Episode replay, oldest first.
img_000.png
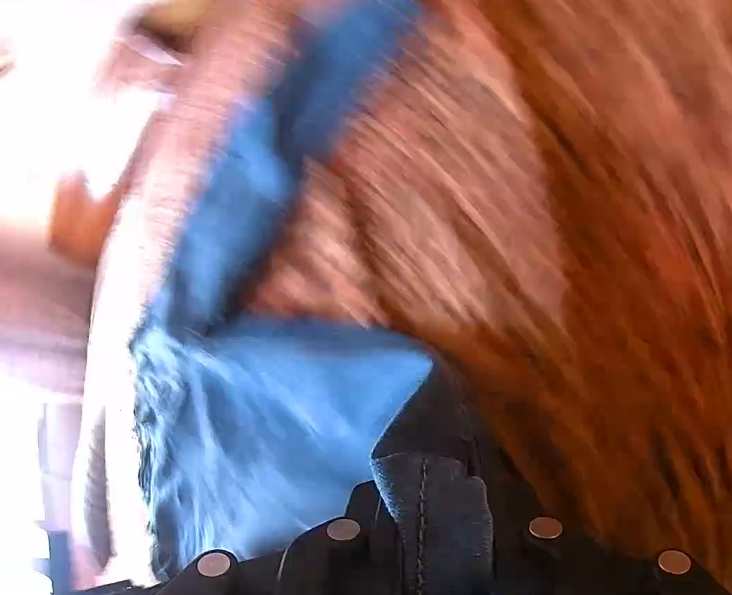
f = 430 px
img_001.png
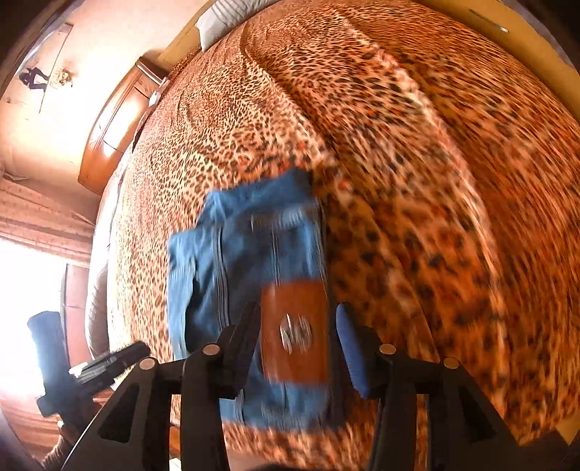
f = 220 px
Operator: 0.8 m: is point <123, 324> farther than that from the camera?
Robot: Nope
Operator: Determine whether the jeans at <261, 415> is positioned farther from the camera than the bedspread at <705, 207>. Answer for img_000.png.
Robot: Yep
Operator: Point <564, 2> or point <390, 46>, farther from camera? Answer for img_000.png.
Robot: Point <390, 46>
